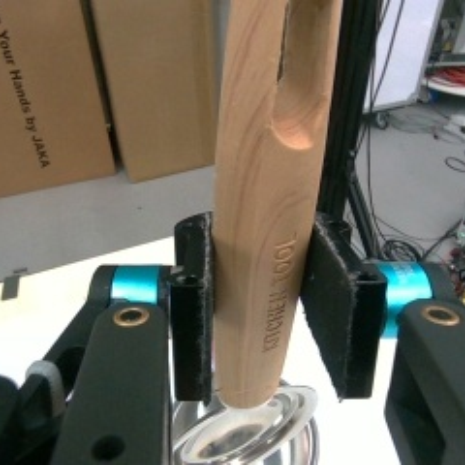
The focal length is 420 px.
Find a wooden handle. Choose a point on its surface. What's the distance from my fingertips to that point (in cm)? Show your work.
Where the fingertips would meet: at (248, 256), depth ≈ 11.2 cm
Wooden handle: at (256, 256), depth ≈ 9.3 cm
Ahead = object depth − fingertip depth = 9.3 − 11.2 = -1.9 cm
Right of the fingertips ≈ 0.0 cm
Down from the fingertips ≈ -0.1 cm
Total distance = √(ahead² + right² + down²) = √((-1.9)² + 0.0² + (-0.1)²) = 1.9 cm
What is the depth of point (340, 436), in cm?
39.4
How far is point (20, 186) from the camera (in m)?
1.836
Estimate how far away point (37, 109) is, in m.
1.661
